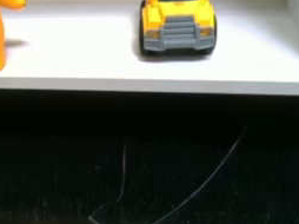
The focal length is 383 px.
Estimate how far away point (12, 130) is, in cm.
43.0
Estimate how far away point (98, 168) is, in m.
0.362
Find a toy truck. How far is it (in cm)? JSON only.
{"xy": [177, 4], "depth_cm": 30.6}
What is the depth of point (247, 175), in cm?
33.7
